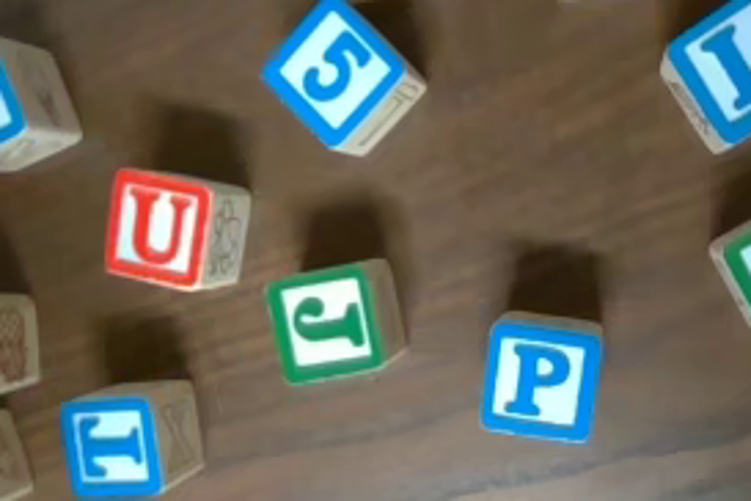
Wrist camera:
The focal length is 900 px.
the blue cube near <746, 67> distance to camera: 22.1 cm.
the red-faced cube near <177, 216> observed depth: 25.3 cm.
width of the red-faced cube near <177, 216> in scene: 3.8 cm.
